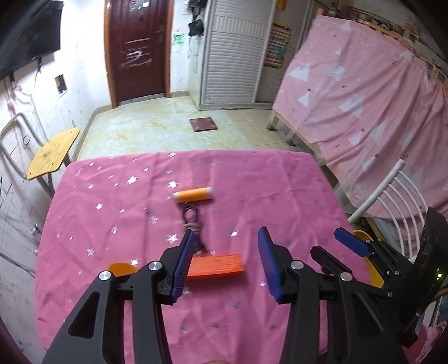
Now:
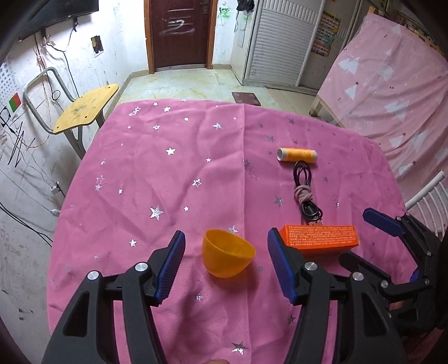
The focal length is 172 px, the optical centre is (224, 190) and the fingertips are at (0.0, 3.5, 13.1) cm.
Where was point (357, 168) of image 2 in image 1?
[270, 190]
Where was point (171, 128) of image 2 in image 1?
[101, 186]
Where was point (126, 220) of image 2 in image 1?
[76, 258]
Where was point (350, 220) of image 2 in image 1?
[247, 245]
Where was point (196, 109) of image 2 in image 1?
[120, 165]
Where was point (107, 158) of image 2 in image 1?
[62, 214]
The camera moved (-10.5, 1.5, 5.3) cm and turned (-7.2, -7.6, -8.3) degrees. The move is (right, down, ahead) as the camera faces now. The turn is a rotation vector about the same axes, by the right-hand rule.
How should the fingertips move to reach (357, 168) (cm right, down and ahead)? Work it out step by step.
Match in image 1: (270, 190)
Lens distortion: too large to triangulate
Depth by eye ≈ 22.5 cm
Right of the camera ≈ 22.3 cm
Down from the camera ≈ -3.7 cm
Offset = (right, down, depth) − fingertips = (22.3, -3.7, 22.5) − (0.0, 3.5, 13.1) = (22.3, -7.2, 9.4) cm
Between the fingers? no
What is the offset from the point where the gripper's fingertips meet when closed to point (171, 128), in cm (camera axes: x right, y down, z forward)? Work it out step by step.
Match in image 1: (101, 186)
Lens distortion: too large to triangulate
Depth by eye ≈ 21.1 cm
Right of the camera ≈ -7.1 cm
Down from the camera ≈ -8.2 cm
Offset = (right, down, depth) − fingertips = (-7.1, -8.2, 21.1) − (0.0, 3.5, 13.1) = (-7.1, -11.7, 8.0) cm
Between the fingers? no
